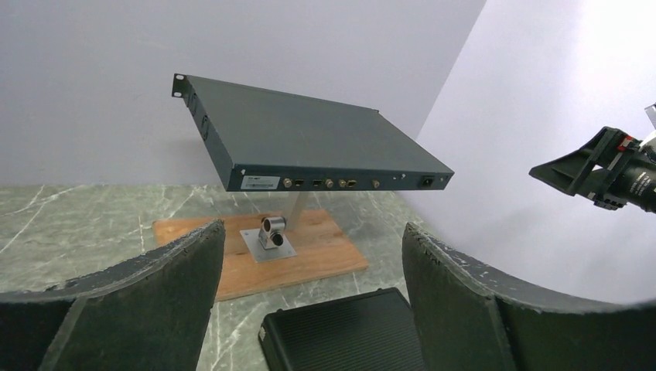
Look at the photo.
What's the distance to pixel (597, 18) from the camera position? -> 76.0 cm
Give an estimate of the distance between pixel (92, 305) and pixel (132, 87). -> 72.7 cm
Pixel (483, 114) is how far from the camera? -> 99.1 cm
